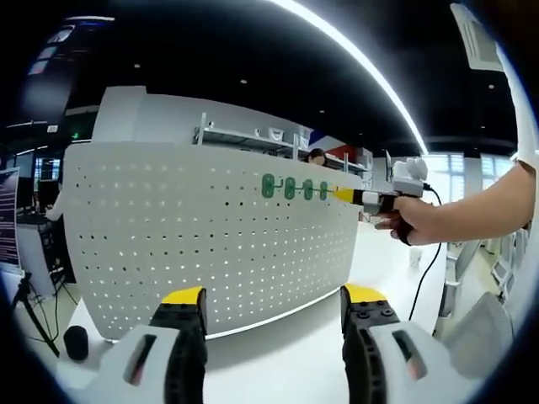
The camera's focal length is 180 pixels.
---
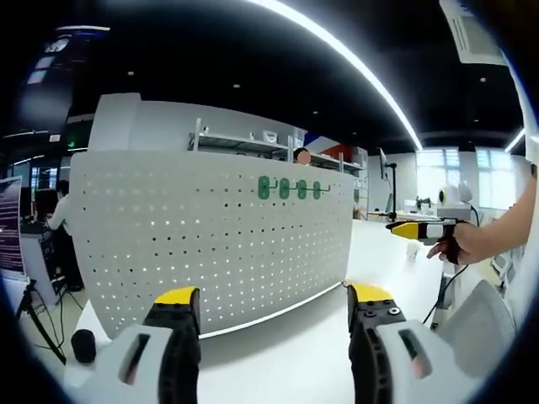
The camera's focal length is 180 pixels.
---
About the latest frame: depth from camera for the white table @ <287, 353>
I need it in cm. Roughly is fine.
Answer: It's about 26 cm away.
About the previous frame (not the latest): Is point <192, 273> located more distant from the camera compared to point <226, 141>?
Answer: No.
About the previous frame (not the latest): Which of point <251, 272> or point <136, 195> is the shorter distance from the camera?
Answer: Point <136, 195> sits closer.
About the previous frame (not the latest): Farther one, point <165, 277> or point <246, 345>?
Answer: Point <246, 345>, I'd say.
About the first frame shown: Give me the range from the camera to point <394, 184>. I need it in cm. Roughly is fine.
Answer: The camera is 27 cm from point <394, 184>.
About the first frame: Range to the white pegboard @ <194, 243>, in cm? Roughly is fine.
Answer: About 26 cm.
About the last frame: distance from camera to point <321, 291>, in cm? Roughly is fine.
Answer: Maybe 49 cm.
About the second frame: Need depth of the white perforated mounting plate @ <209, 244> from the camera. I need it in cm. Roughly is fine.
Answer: 29 cm from the camera.
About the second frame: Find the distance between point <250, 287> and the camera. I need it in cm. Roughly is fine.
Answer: Somewhere near 35 cm.
